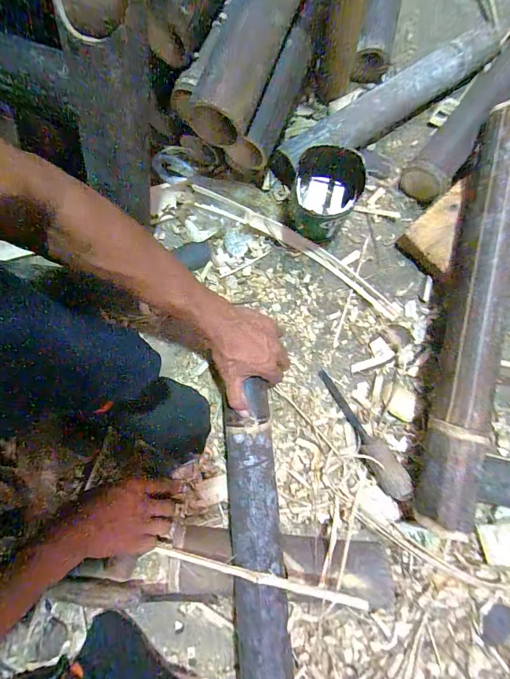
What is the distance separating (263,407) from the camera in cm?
47.5

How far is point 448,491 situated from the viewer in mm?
433

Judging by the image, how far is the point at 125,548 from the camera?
41.4 centimetres

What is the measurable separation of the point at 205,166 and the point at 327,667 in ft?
2.59

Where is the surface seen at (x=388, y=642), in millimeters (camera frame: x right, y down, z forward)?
(192, 436, 502)

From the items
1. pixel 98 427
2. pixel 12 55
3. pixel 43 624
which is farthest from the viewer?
pixel 43 624

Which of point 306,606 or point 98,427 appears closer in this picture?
point 98,427

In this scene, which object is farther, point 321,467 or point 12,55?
point 321,467

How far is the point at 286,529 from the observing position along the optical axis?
523mm

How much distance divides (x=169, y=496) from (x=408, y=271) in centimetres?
50.3

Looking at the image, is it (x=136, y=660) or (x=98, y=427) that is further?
(x=136, y=660)

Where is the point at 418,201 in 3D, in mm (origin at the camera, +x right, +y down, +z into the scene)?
(268, -228, 555)

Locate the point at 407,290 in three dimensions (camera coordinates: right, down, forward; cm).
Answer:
(24.5, -8.1, 55.0)

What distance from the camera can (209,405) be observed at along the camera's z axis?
1.783 ft

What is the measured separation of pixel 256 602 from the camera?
423 millimetres

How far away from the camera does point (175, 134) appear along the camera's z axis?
49.5cm

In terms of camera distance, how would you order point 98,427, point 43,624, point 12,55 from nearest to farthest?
point 12,55 < point 98,427 < point 43,624

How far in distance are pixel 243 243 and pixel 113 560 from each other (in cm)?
52.8

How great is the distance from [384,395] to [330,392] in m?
0.08

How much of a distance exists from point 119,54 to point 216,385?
44.3 cm

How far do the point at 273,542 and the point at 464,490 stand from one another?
0.808ft

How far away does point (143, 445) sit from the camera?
1.561 ft

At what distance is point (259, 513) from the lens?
43.9cm
